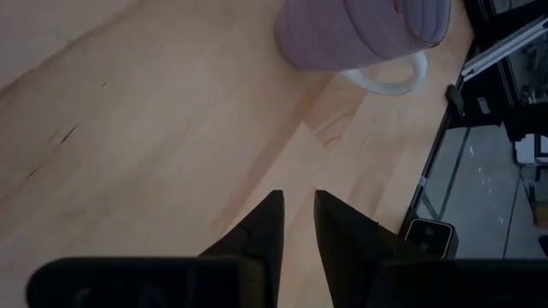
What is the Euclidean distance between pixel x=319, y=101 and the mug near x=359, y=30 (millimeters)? approx. 86 mm
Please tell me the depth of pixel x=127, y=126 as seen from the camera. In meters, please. approx. 0.164 m
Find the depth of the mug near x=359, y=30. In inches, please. approx. 7.2 in
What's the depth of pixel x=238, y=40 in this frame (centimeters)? approx. 21.0 cm
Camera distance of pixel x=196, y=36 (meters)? approx. 0.190 m
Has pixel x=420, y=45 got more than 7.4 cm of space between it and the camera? yes
